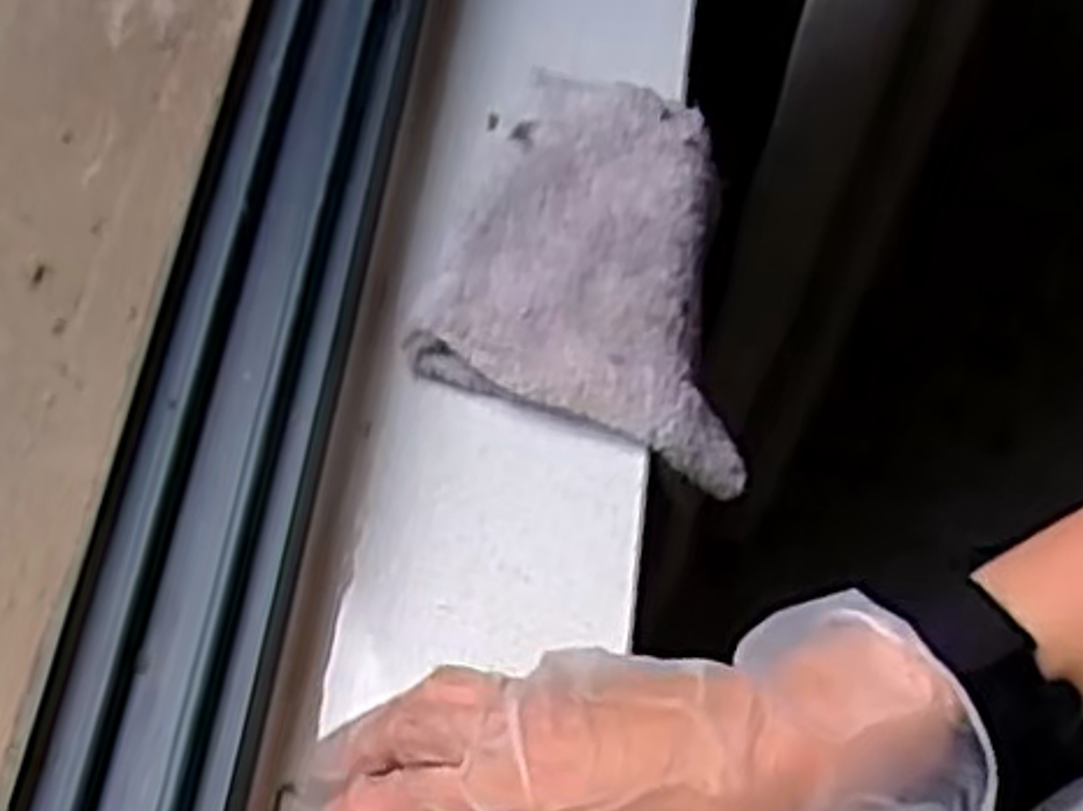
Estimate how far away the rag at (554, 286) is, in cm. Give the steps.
Endpoints: (536, 74), (728, 500)
Actual size ~ 18.3 cm
Size in pixels = sqrt((728 - 536)**2 + (500 - 74)**2) = 467 px
Focal length ~ 1380 px
Distance = focal length * actual size / size in pixels = 1380 * 18.3 / 467 = 54.1 cm
